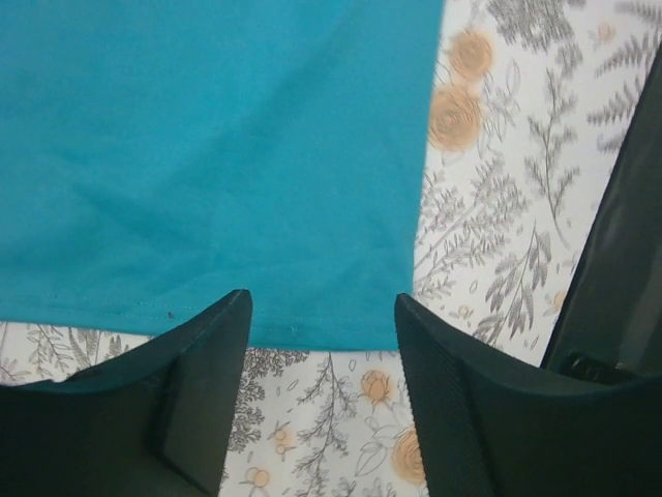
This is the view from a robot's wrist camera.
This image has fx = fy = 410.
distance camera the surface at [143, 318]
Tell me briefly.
Roughly 24 cm.
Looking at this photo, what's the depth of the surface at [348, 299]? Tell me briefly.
Its depth is about 25 cm.
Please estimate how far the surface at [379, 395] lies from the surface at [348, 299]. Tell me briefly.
That's roughly 7 cm.
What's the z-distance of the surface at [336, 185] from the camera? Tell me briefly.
Approximately 24 cm.
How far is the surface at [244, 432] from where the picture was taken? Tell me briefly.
Somewhere near 25 cm.
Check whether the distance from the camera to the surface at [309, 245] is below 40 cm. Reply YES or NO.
YES.
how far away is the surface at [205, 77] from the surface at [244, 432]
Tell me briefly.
Looks like 21 cm.
